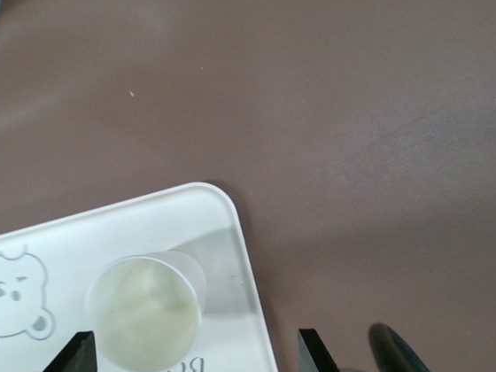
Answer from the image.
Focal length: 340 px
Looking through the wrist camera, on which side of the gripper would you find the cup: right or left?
left
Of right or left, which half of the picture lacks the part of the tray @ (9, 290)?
right
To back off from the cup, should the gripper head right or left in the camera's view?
right
